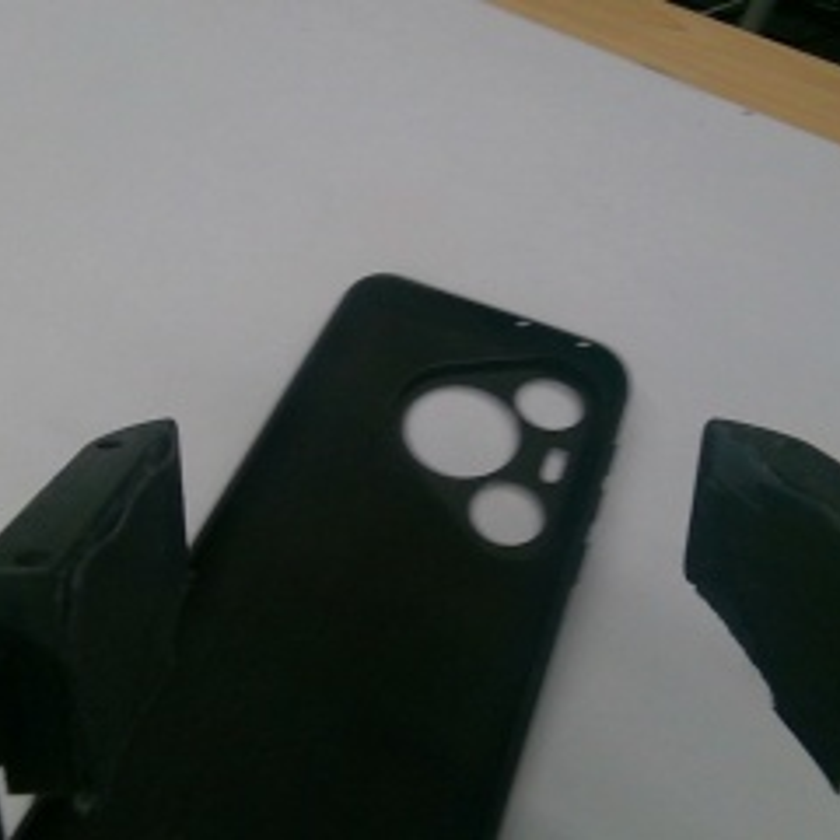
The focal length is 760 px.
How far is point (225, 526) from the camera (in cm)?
17.5
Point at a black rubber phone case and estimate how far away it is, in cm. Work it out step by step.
Position in the image: (330, 726)
Opposite edges: (208, 529), (526, 719)
Apparent size = √((526 - 208)² + (719 - 529)²) = 370 px
Physical size ≈ 8.0 cm
Depth = focal length × physical size / apparent size = 760 × 8.0 / 370 = 16.4 cm
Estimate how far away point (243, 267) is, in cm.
22.5
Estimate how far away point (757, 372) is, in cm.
21.1
